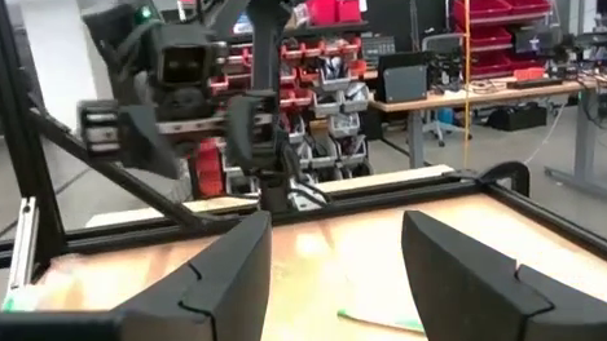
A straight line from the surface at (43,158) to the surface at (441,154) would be 3.49 m long.
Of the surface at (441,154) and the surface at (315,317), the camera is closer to the surface at (315,317).
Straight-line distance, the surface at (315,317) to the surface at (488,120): 4.52 m.
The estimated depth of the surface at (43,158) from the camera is 0.62 m.
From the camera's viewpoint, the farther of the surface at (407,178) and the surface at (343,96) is the surface at (343,96).
